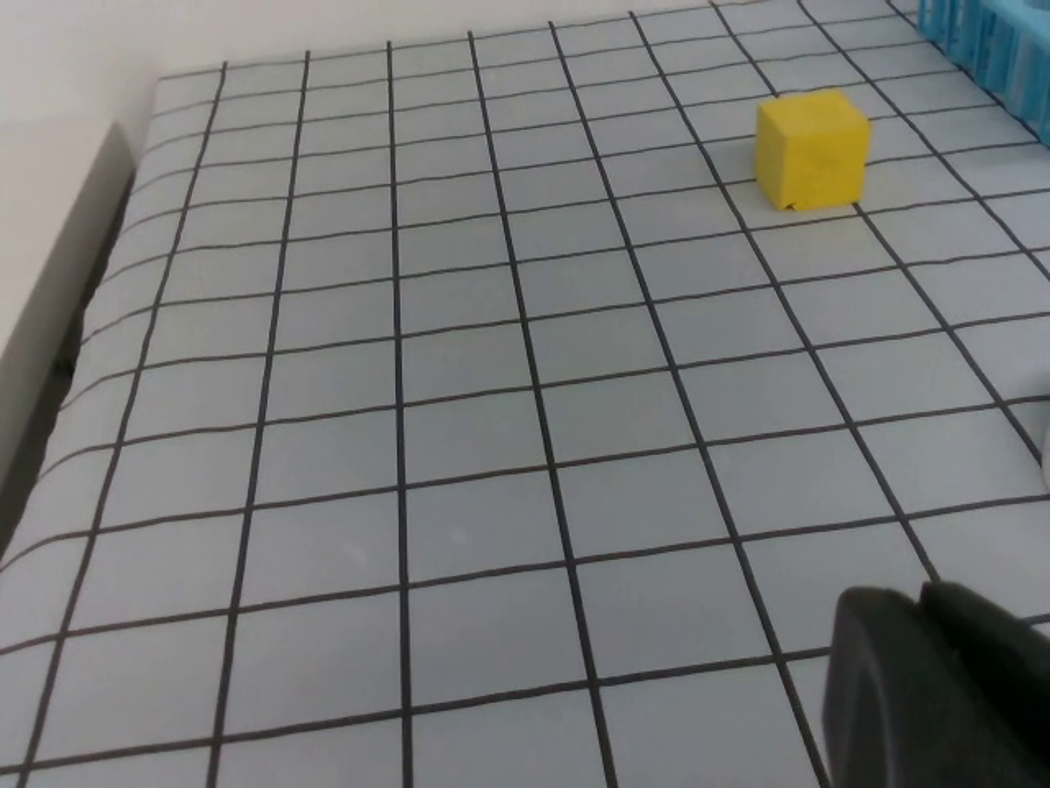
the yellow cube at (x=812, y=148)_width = 4.8cm.
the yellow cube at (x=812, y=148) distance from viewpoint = 43.0cm.
